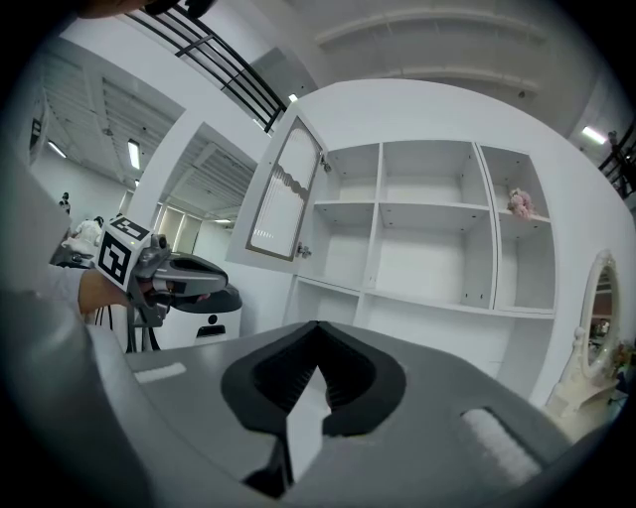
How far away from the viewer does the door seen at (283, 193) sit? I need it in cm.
49.2
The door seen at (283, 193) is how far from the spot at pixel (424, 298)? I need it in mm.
687
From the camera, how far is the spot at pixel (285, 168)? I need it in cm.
48.0
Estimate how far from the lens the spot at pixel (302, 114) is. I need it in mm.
494
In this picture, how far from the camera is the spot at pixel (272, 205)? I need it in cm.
46.1
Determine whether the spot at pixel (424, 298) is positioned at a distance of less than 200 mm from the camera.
No.
